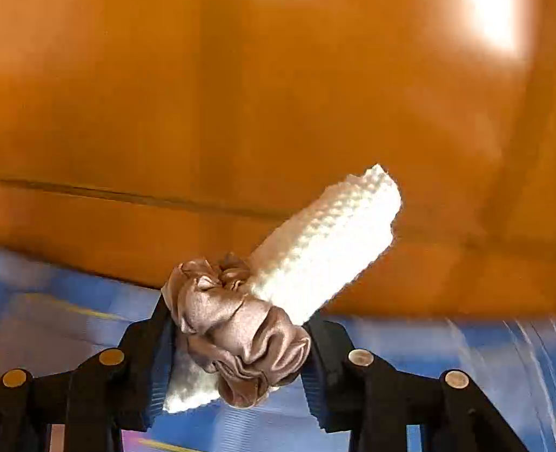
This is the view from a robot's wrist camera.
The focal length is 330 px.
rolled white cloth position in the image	(322, 260)
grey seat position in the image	not in view
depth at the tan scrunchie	3.6 in
